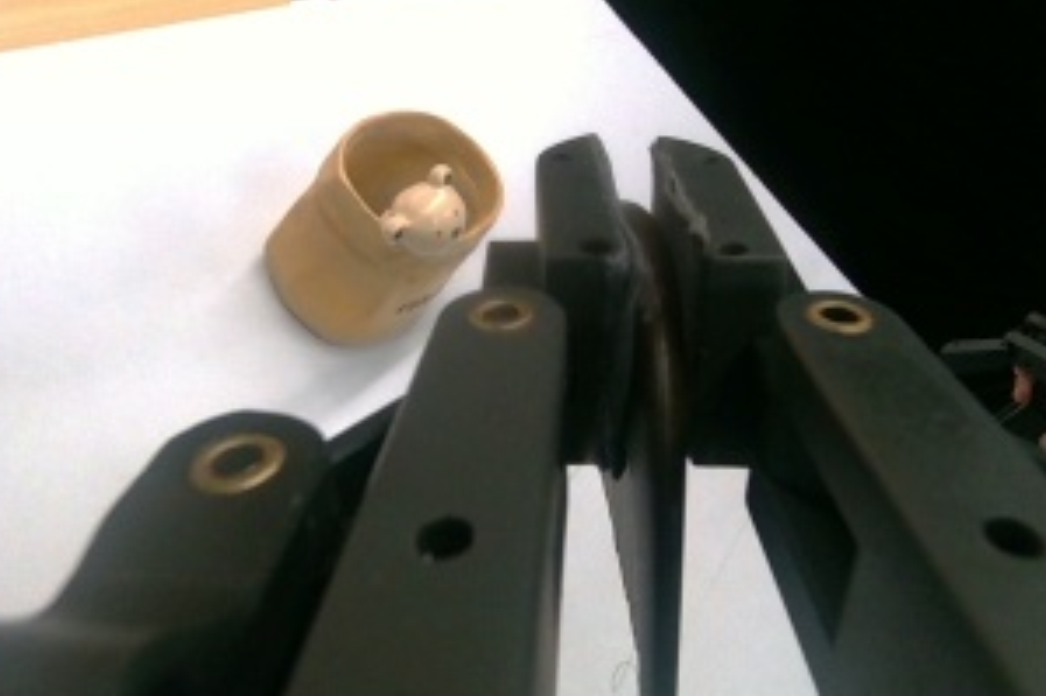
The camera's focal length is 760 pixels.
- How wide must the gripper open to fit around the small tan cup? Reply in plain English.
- About 0.065m across.
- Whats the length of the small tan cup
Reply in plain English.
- Approximately 0.107m.
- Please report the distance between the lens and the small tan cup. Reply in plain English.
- Roughly 0.293m.
